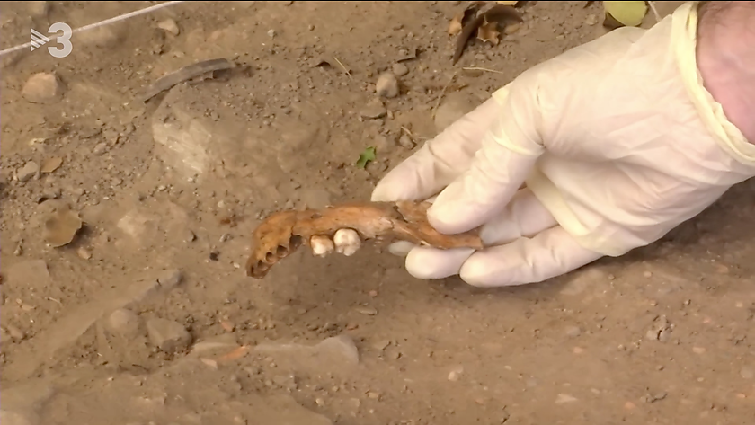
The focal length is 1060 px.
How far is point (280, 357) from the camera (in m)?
0.44
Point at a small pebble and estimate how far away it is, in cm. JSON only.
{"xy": [168, 335], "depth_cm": 45.1}
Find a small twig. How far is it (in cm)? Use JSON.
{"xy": [443, 93], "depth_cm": 56.4}
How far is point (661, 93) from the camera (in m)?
0.42
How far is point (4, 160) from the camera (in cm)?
52.6
